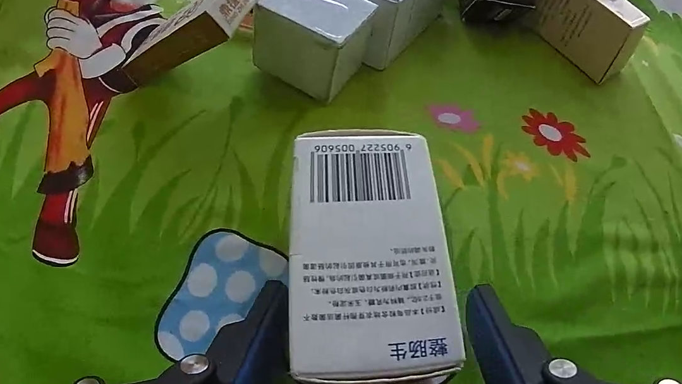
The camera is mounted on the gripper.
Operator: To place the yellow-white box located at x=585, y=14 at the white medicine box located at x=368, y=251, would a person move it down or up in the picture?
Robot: Down
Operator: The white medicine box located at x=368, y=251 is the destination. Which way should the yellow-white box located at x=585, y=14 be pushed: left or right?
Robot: Left
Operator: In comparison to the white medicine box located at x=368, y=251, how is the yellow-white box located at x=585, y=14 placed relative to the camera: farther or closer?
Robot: Farther
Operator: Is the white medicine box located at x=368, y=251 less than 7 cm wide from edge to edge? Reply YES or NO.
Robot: YES
